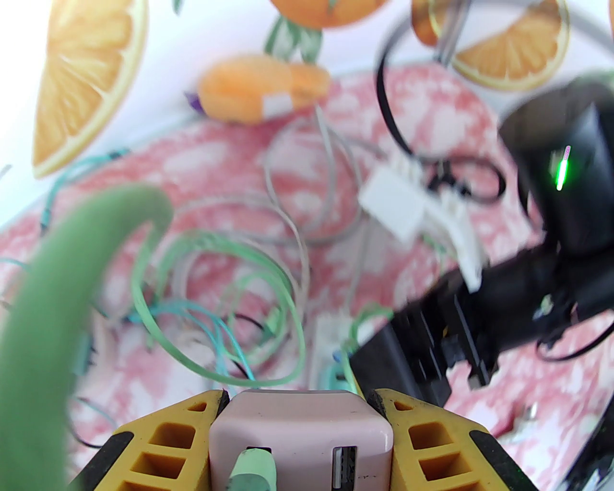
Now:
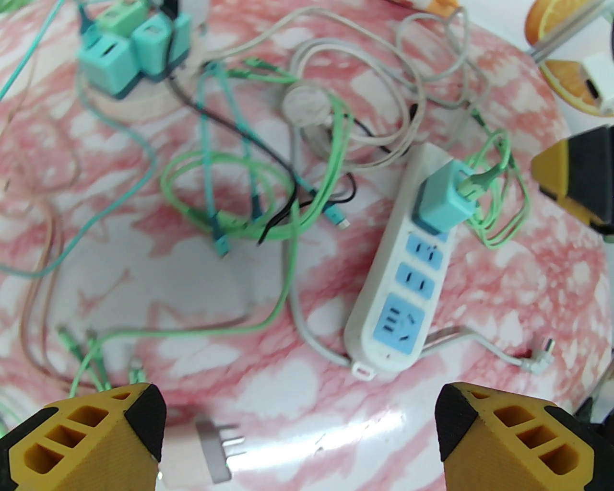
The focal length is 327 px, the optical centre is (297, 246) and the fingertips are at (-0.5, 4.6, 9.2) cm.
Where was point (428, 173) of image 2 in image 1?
[325, 356]
